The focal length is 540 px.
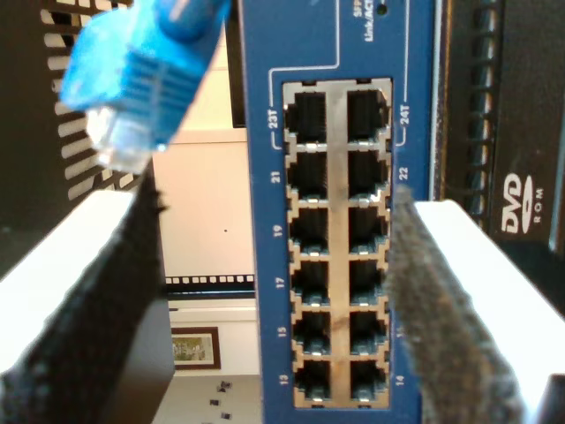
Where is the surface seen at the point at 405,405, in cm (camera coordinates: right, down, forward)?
(3.4, 5.7, 15.7)

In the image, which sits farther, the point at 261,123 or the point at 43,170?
the point at 43,170

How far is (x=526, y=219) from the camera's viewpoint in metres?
0.124

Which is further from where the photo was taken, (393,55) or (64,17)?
(64,17)

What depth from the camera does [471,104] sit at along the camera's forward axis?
12.1 cm

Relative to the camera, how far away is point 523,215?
0.124 meters

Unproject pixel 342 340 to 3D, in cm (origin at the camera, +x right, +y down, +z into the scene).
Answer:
(1.5, 3.7, 15.2)

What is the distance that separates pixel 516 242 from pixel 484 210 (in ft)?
0.035

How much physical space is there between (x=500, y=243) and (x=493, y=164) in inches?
0.73

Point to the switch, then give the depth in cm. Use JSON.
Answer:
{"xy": [340, 221], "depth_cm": 14.2}

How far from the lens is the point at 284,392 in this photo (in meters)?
0.158

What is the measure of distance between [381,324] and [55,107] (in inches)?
11.05

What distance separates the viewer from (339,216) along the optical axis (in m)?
0.142

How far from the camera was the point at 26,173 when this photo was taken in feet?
1.048

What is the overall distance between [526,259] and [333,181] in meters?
0.049

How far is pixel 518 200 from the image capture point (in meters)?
0.124

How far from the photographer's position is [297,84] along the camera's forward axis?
0.432 ft
